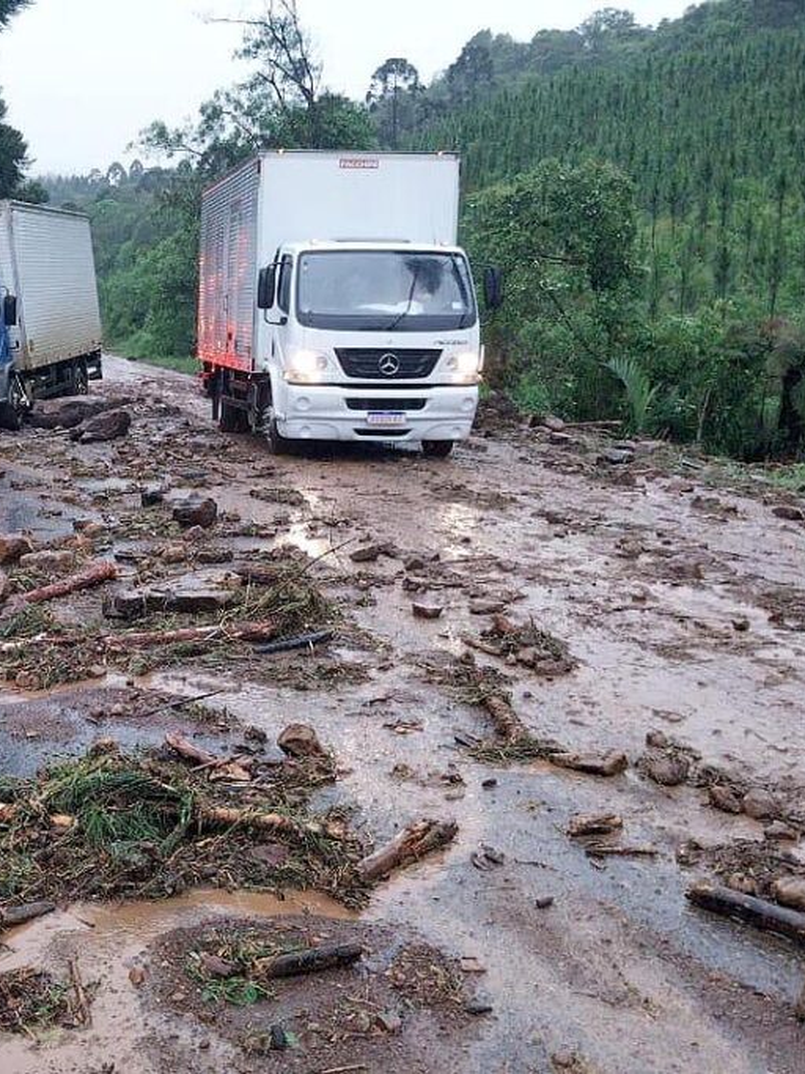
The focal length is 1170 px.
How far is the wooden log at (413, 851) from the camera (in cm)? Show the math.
Edge pixels: (357, 875), (454, 822)
Physical span ≈ 43.2 cm
Span in the image = sqrt((454 - 357)^2 + (875 - 822)^2) = 111 px
Depth = focal length * physical span / span in the image = 1170 * 43.2 / 111 = 455.4 cm
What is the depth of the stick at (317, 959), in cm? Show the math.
Edge pixels: (258, 970), (364, 950)
Physical span ≈ 34.7 cm
Span in the image = sqrt((364 - 258)^2 + (970 - 950)^2) = 108 px
Depth = focal length * physical span / span in the image = 1170 * 34.7 / 108 = 375.9 cm
